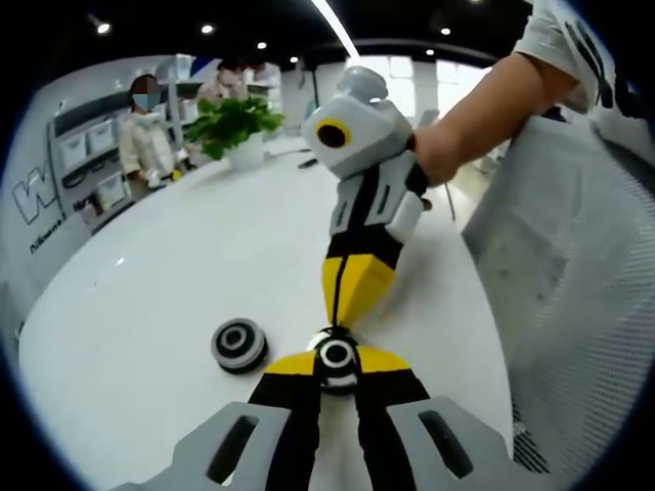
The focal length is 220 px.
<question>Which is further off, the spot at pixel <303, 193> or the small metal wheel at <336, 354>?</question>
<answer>the spot at pixel <303, 193></answer>
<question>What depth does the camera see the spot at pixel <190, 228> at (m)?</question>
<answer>0.344 m</answer>
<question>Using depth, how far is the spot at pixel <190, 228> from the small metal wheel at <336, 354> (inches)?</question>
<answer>14.3 in</answer>
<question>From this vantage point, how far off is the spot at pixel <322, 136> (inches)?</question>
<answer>6.1 in</answer>
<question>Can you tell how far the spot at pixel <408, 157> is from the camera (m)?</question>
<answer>0.145 m</answer>
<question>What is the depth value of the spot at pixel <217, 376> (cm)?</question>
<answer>12.6 cm</answer>
